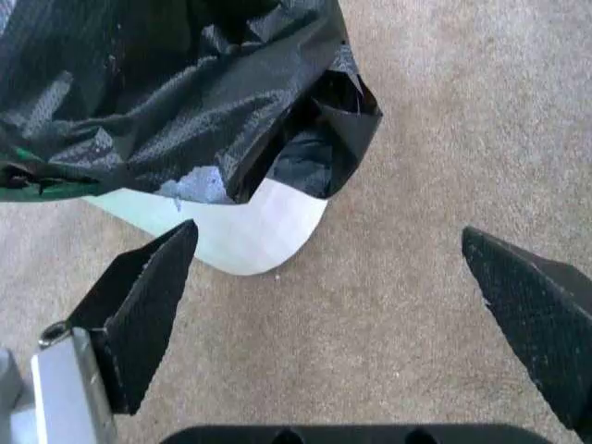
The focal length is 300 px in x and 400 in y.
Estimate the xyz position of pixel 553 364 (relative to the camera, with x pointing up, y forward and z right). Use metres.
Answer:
(-0.027, 0.076, 0.067)

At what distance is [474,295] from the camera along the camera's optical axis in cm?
28.1

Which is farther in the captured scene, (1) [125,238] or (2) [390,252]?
(1) [125,238]

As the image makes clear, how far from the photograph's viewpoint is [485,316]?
0.27 m

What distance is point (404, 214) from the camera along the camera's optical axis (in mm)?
325

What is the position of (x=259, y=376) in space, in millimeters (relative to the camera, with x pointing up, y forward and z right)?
(-122, 321, -34)

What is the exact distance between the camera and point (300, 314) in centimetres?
32.7

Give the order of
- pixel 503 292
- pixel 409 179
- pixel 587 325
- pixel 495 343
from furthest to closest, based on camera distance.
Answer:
1. pixel 409 179
2. pixel 495 343
3. pixel 503 292
4. pixel 587 325

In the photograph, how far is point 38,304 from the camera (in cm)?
44.4

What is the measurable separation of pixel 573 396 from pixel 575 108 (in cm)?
33.4

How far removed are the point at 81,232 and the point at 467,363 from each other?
0.53 meters

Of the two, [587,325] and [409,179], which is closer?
[587,325]

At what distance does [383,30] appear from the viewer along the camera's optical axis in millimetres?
404

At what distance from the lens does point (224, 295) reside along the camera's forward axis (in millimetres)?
362

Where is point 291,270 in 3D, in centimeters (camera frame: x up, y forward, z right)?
(-3.9, 34.5, 0.0)

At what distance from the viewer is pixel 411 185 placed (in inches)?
13.09

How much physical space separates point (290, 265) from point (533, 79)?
0.997ft

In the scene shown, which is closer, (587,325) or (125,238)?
(587,325)

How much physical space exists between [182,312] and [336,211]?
0.21 metres

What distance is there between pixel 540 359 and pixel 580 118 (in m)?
0.32

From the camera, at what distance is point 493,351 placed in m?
0.26

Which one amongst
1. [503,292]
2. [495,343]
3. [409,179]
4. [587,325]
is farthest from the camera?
[409,179]

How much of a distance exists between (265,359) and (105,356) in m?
0.27
